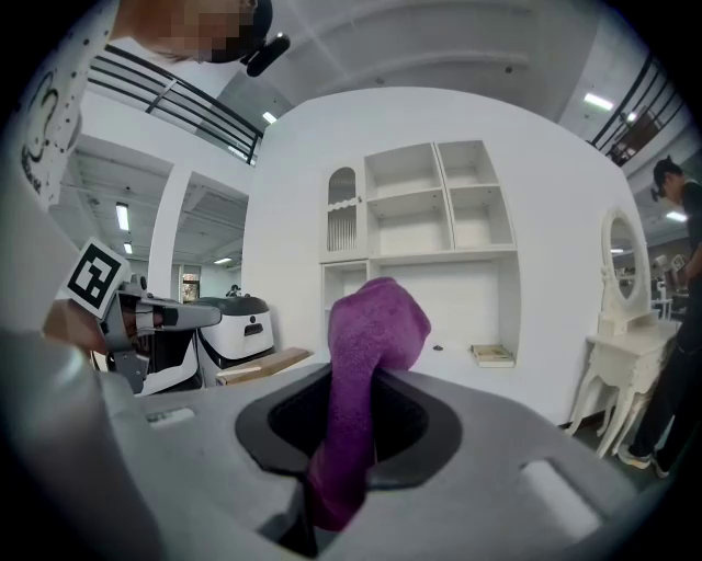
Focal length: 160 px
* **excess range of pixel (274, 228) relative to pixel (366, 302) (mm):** 1388
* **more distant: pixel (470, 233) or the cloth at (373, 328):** pixel (470, 233)
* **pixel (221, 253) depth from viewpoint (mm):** 4410
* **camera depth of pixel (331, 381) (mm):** 92
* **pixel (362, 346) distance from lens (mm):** 97
